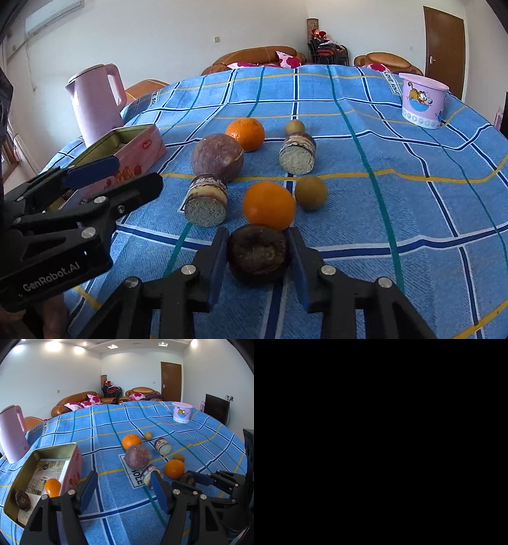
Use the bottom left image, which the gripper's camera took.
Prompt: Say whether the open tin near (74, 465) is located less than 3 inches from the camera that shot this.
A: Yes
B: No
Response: B

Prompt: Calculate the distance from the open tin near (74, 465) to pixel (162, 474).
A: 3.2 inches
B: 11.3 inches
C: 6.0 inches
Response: C

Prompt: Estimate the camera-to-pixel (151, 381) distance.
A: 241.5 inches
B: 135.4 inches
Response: B

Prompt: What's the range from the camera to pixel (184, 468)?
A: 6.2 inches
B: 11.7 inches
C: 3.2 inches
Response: A

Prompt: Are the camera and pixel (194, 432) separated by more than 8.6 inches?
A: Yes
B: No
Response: A

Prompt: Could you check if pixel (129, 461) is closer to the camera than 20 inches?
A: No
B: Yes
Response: B

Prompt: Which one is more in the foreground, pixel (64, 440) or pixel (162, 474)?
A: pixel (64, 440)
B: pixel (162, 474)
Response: B

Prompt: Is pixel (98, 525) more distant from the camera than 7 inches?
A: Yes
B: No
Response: B

